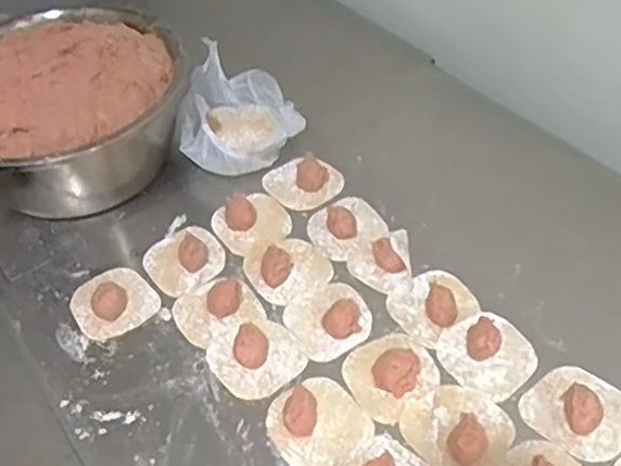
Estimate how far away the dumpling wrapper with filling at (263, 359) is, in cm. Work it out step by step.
Edges: (220, 382), (290, 332)
Real span ≈ 7.7 cm
Span in the image = √((290 - 220)² + (382 - 332)²) = 86 px
Focal length ≈ 660 px
Distance = focal length · real span / span in the image = 660 · 7.7 / 86 = 59.1 cm
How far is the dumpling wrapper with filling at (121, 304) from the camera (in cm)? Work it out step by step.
Edges: (76, 323), (150, 285)
Real span ≈ 8.0 cm
Span in the image = √((150 - 76)² + (323 - 285)²) = 83 px
Distance = focal length · real span / span in the image = 660 · 8.0 / 83 = 63.6 cm
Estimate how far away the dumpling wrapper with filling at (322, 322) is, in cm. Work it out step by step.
Edges: (297, 341), (363, 299)
Real span ≈ 7.2 cm
Span in the image = √((363 - 297)² + (341 - 299)²) = 78 px
Distance = focal length · real span / span in the image = 660 · 7.2 / 78 = 60.9 cm
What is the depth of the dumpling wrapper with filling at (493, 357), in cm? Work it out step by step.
Edges: (454, 325), (517, 389)
Real span ≈ 7.9 cm
Span in the image = √((517 - 454)² + (389 - 325)²) = 90 px
Distance = focal length · real span / span in the image = 660 · 7.9 / 90 = 57.9 cm
